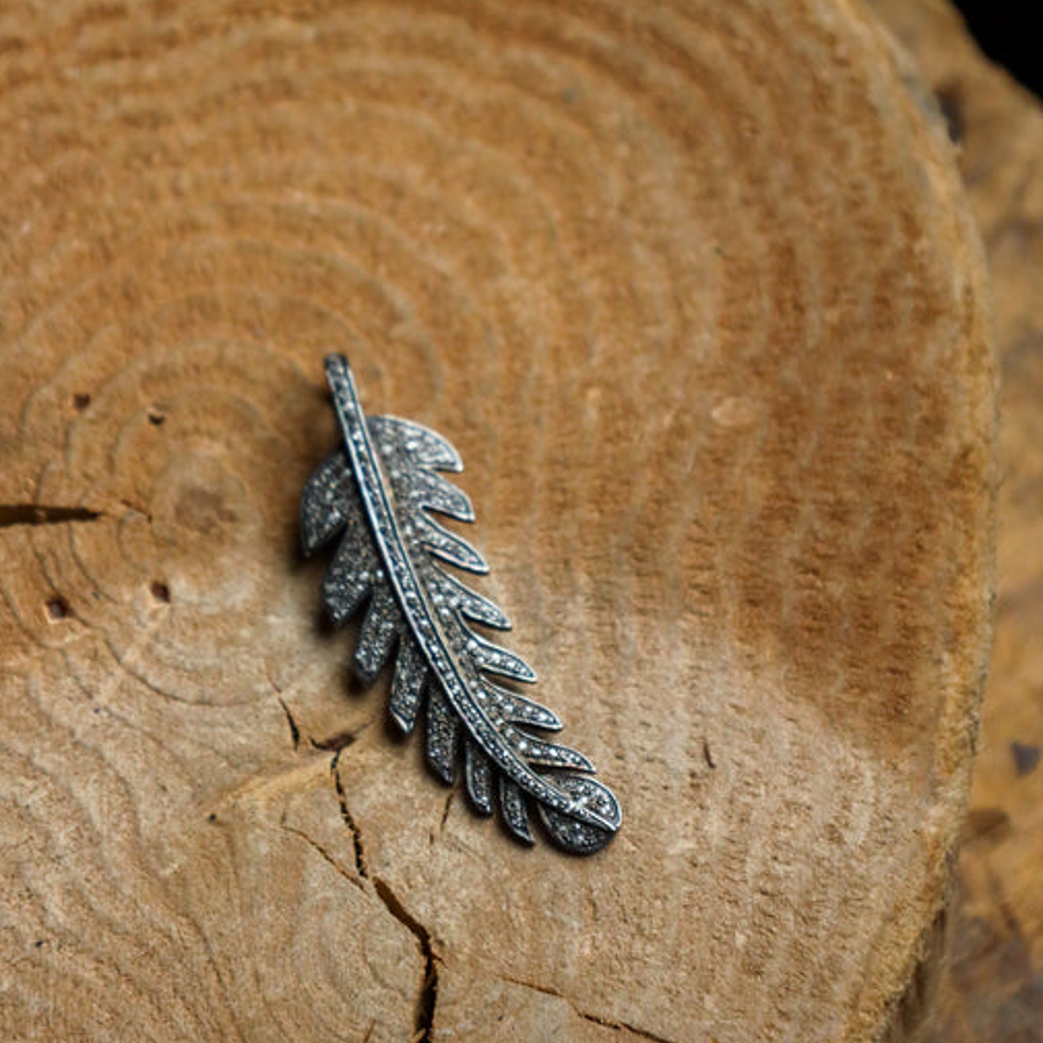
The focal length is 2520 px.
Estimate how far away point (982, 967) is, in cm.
24.4
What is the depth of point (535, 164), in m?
0.237
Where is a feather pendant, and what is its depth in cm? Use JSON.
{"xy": [440, 626], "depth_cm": 22.3}
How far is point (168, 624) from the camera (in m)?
0.224
